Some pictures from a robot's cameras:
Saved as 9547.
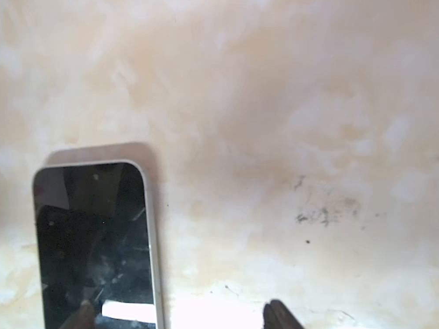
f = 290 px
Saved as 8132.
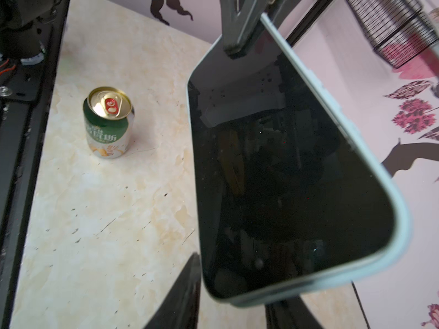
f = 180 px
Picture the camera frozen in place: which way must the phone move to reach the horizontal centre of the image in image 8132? Left.
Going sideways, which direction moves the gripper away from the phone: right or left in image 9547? Right.
